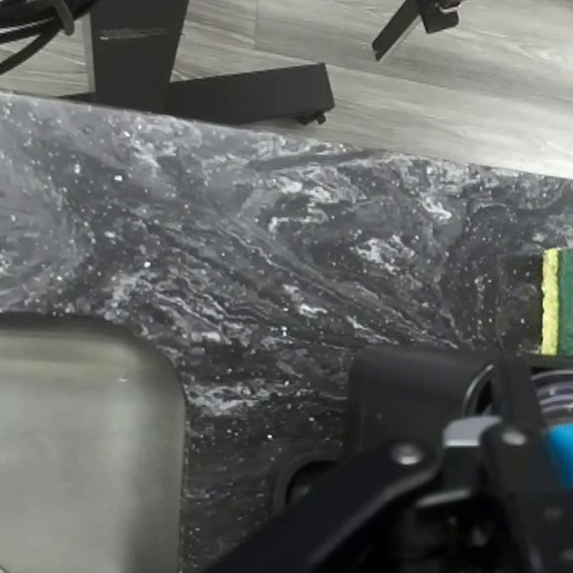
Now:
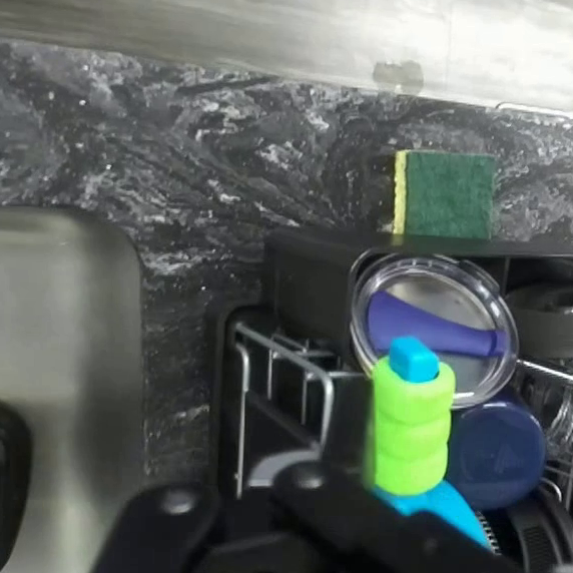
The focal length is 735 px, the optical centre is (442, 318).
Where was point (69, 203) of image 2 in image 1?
[89, 313]
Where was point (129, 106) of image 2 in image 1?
[181, 185]
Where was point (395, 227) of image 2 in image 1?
[543, 353]
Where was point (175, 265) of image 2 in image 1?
[232, 403]
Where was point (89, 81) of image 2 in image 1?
[130, 151]
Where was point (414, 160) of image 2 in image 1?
[569, 261]
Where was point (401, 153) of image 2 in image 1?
[551, 252]
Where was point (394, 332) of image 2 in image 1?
hidden
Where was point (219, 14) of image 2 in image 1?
hidden
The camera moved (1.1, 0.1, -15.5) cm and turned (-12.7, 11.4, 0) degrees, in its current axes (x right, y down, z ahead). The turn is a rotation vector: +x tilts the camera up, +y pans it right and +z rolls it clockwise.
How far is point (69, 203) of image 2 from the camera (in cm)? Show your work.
In image 1: (89, 313)
Lens distortion: small
Without the rotation = (89, 313) rotated by (12.7, -11.4, 0) degrees = (-128, 135)
Parallax in x = -128 − 69 = -197 px
Pixels from centre = -128 − 442 = -570 px
Depth = (focal length × move right − pixels from centre × move ahead) / parallax = (735 × 1.1 − (-570) × (-15.5)) / (-197) = (808.5 − 8835) / (-197) = -8026.5 / (-197) = 40.7 cm
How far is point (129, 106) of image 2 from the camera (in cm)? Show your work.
In image 1: (181, 185)
Lens distortion: small
Without the rotation = (181, 185) rotated by (12.7, -11.4, 0) degrees = (-27, -18)
Parallax in x = -27 − 129 = -156 px
Pixels from centre = -27 − 442 = -469 px
Depth = (focal length × move right − pixels from centre × move ahead) / parallax = (735 × 1.1 − (-469) × (-15.5)) / (-156) = (808.5 − 7269.5) / (-156) = -6461 / (-156) = 41.4 cm
